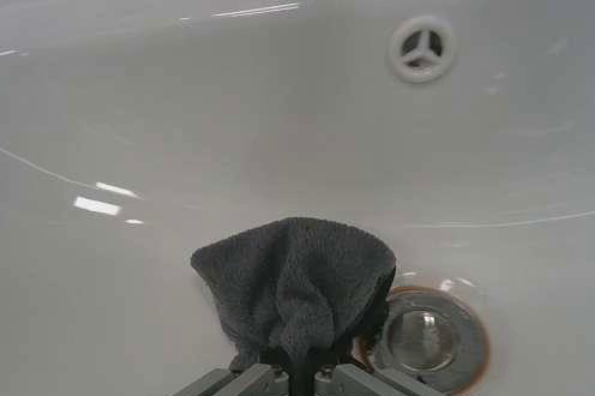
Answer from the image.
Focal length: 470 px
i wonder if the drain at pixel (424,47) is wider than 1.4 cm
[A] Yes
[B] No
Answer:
[A] Yes
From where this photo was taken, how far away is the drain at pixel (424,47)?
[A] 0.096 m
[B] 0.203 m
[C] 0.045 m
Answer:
[B] 0.203 m
